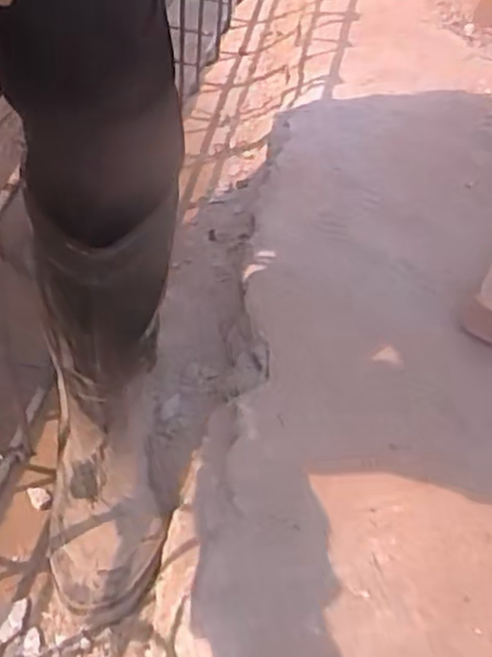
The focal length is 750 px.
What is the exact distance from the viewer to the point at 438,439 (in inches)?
28.07

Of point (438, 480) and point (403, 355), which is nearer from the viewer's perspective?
point (438, 480)

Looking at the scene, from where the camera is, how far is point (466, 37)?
1.232 m

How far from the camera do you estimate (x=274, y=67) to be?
1.228 meters

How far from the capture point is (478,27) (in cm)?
124.1

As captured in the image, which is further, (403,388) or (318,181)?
(318,181)

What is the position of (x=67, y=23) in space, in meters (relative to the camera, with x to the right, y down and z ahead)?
(-0.109, -0.187, 0.436)

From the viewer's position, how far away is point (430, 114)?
1.065 m

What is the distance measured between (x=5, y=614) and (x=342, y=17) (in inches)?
39.81

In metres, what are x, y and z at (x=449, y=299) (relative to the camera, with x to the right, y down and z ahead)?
(0.218, -0.034, 0.819)

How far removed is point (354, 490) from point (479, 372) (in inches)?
7.80

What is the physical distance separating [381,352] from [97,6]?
0.466m

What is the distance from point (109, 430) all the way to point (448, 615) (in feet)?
1.020

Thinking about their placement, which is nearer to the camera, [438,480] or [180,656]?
[180,656]

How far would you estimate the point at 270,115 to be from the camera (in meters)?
1.153

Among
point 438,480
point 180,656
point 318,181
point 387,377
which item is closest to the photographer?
point 180,656

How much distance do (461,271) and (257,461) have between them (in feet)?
1.114

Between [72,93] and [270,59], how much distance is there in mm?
862

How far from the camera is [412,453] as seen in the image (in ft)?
2.294

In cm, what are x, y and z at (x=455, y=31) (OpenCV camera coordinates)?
(36.1, -51.1, 125.0)

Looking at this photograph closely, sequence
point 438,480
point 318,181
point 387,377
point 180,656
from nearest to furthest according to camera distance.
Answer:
point 180,656 < point 438,480 < point 387,377 < point 318,181

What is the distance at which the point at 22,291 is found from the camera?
0.823 m

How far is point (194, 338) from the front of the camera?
909 millimetres
